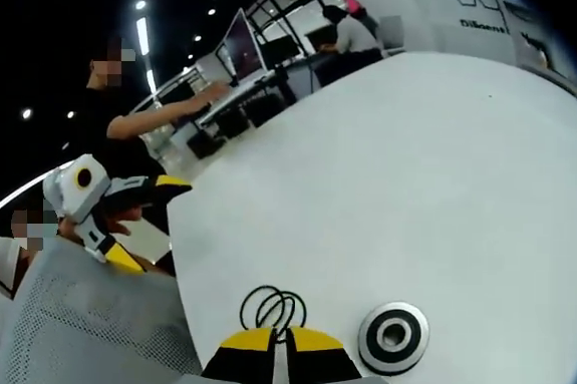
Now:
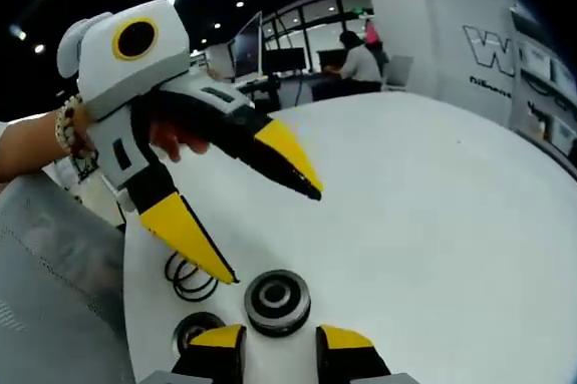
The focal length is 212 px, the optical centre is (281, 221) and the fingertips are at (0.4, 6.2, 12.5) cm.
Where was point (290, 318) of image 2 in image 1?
[413, 360]
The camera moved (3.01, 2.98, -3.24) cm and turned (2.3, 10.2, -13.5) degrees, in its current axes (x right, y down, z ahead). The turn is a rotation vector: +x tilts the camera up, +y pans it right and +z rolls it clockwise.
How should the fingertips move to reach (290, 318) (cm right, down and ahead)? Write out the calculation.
Match in image 1: (413, 360)
Lens distortion: too large to triangulate
Estimated depth ≈ 11.4 cm
Right of the camera ≈ 0.5 cm
Down from the camera ≈ 5.6 cm
Offset = (right, down, depth) - fingertips = (0.5, 5.6, 11.4) - (0.4, 6.2, 12.5) = (0.1, -0.6, -1.1) cm
Would the fingertips close on that exact spot? yes
